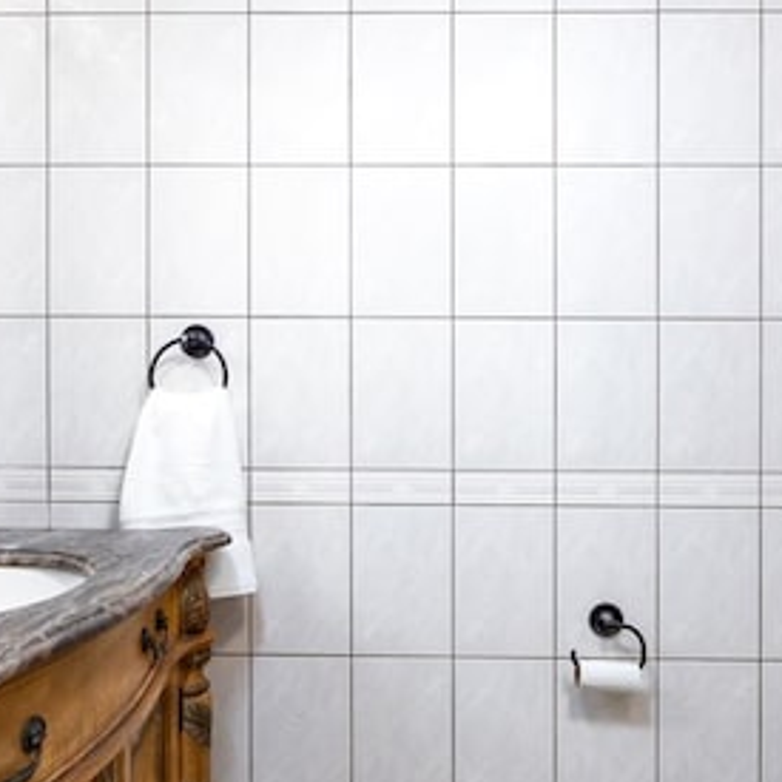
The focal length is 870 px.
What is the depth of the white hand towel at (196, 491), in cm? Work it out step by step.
Opposite edges: (194, 389), (218, 599)
Real size: about 38.4 cm
Size in the image = sqrt((218 - 194)^2 + (599 - 389)^2) = 211 px
Distance from the camera = focal length * real size / size in the image = 870 * 38.4 / 211 = 158.3 cm
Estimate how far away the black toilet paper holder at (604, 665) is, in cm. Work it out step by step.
Opposite edges: (608, 601), (608, 692)
Real size: about 17.4 cm
Size in the image = 692 - 601 = 91 px
Distance from the camera = focal length * real size / size in the image = 870 * 17.4 / 91 = 166.4 cm
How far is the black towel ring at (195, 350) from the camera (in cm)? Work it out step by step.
Opposite edges: (146, 367), (229, 367)
Real size: about 15.7 cm
Size in the image = 229 - 146 = 83 px
Distance from the camera = focal length * real size / size in the image = 870 * 15.7 / 83 = 164.6 cm
